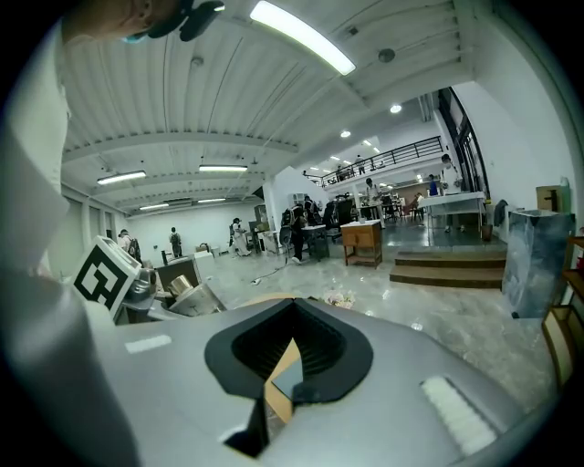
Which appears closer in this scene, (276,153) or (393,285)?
(393,285)

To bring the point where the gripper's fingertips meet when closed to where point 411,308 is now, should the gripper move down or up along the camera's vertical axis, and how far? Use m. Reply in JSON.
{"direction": "down", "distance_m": 0.662}

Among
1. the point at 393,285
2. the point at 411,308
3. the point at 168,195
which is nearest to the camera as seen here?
the point at 411,308

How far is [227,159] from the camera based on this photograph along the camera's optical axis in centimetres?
297.7

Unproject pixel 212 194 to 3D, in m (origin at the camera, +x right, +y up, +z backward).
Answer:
(-3.041, 1.359, -4.549)

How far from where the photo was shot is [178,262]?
137.0 centimetres

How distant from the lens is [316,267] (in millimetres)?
2581

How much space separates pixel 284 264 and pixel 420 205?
3.02m

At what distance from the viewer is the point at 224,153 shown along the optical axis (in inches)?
107.30

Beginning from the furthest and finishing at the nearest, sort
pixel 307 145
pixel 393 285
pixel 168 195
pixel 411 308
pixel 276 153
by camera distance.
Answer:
pixel 168 195 → pixel 276 153 → pixel 307 145 → pixel 393 285 → pixel 411 308

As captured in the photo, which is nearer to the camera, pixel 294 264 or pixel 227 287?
pixel 227 287

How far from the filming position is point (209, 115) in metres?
1.50

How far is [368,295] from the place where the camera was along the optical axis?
1.36 metres

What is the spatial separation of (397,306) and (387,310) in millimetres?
122

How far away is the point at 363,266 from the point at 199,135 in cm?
356.9

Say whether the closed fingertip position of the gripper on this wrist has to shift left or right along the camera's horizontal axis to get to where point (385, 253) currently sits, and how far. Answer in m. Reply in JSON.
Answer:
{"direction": "right", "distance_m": 1.558}

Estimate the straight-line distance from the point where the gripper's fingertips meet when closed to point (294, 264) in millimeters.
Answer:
2946

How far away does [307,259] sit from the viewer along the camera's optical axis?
3199 mm

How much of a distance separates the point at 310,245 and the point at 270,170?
2629 mm

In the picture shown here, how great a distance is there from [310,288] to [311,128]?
2922 mm

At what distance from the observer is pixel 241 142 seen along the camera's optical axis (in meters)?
2.24

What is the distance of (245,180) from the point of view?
4327 mm

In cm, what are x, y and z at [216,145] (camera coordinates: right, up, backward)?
(-161.0, 178.0, -235.1)

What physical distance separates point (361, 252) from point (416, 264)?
39.12 inches

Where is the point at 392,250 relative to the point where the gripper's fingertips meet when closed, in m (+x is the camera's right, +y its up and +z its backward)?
(1.620, -0.257, -1.874)

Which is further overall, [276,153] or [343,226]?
[276,153]

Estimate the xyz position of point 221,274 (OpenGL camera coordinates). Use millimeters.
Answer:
(-1860, -1079, -3170)
